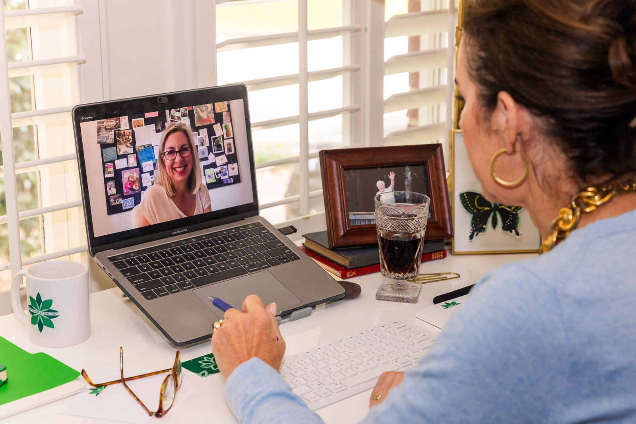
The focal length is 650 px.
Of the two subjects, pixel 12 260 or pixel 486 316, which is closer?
pixel 486 316

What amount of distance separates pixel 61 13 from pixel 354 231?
2.14 feet

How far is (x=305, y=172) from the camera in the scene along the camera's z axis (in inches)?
57.7

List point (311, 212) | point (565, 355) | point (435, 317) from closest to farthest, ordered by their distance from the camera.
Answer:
point (565, 355)
point (435, 317)
point (311, 212)

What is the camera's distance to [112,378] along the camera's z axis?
857 millimetres

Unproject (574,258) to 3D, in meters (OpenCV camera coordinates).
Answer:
(0.22, 0.04, 0.57)

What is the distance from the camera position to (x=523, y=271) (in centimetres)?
56

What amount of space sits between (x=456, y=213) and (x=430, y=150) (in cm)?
14

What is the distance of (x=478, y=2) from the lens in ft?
2.21

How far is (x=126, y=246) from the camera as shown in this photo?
107cm

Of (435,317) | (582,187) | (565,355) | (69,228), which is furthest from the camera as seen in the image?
(69,228)

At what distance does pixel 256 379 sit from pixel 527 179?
15.0 inches

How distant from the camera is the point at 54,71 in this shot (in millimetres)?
1177

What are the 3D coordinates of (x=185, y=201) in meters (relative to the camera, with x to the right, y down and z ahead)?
(-0.23, -0.02, 1.13)

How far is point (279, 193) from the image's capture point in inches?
61.0

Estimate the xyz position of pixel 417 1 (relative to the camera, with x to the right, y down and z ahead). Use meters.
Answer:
(0.26, -0.54, 1.67)

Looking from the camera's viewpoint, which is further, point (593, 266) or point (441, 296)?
point (441, 296)

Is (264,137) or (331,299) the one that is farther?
(264,137)

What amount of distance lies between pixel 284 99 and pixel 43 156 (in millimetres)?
518

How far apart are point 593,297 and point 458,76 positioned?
299 millimetres

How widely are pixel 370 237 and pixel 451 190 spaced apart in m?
0.22

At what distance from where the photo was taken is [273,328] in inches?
34.1

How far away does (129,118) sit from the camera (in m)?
1.04
